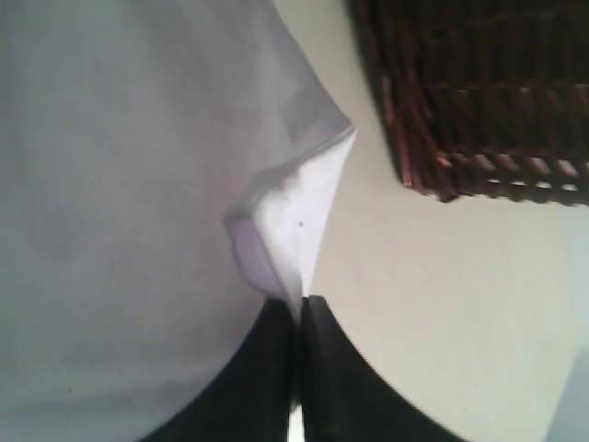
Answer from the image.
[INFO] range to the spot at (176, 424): 2.5 in.
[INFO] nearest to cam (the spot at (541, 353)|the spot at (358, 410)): The spot at (358, 410).
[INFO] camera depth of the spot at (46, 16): 6.3 in.
